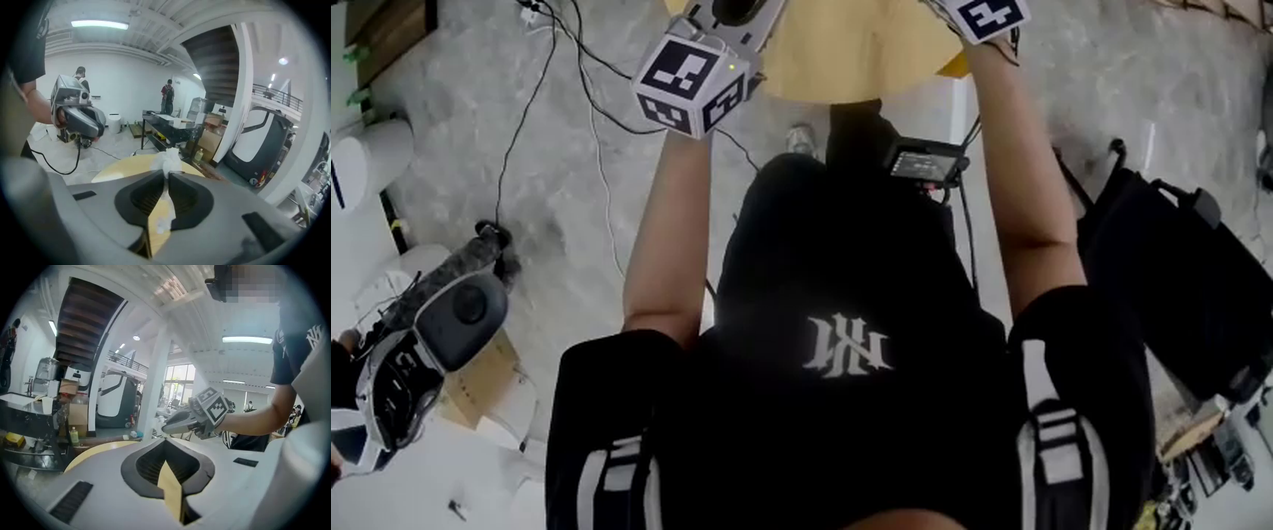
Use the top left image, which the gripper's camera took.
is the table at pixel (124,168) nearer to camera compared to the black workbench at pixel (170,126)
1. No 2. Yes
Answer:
2
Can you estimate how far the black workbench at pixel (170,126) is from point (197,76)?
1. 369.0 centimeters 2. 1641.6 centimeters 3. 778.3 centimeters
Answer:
1
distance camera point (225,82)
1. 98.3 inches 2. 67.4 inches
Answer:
2
